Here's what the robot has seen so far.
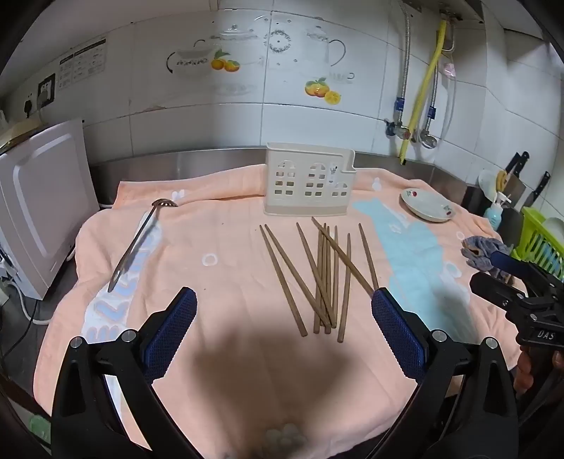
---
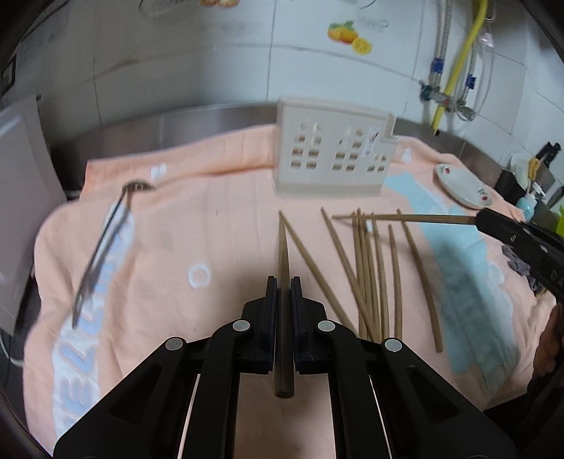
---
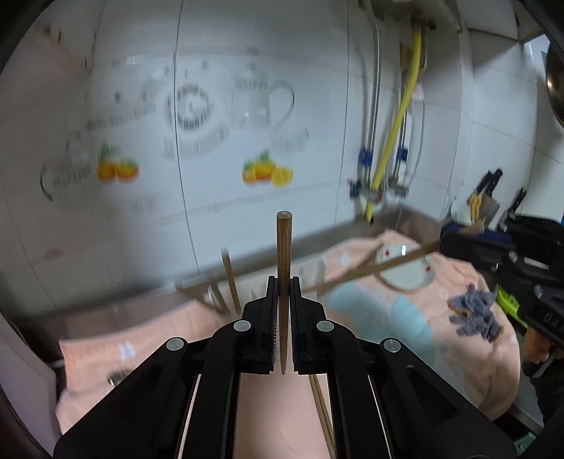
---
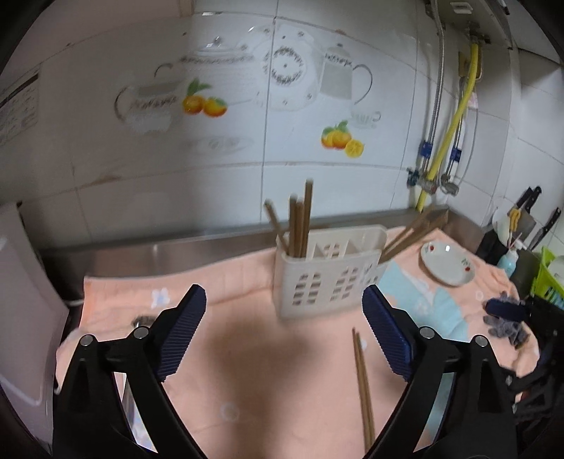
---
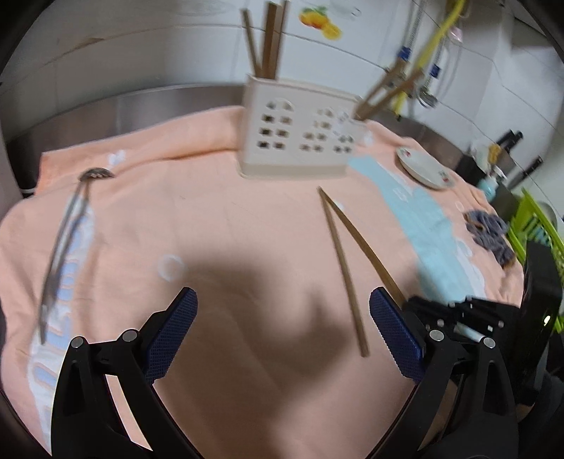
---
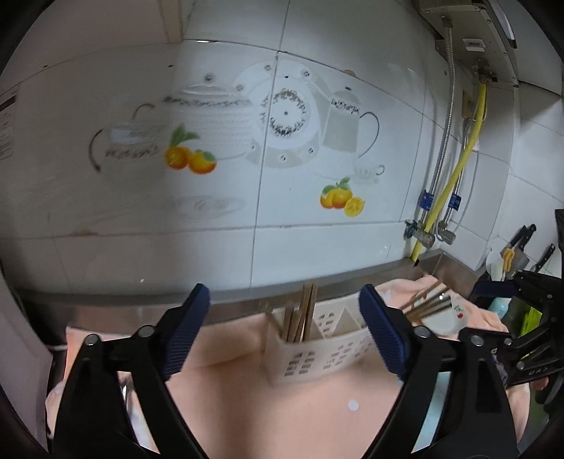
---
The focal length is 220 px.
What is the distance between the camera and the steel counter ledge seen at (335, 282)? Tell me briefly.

15.9in.

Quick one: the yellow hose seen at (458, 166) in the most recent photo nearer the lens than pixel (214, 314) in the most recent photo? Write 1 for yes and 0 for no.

0

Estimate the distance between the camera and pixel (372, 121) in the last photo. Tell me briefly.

About 12.1in.

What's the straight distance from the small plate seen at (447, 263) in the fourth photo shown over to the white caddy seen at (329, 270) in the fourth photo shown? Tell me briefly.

Straight line: 17.7in.

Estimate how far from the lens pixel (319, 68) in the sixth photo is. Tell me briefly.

About 9.4in.

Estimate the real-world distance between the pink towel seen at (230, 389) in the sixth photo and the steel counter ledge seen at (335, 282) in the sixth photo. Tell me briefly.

Just about 10.8in.

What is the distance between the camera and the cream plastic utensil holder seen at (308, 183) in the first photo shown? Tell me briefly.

Depth: 16.8in.

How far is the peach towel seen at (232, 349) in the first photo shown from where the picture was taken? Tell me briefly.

Depth: 8.3in.

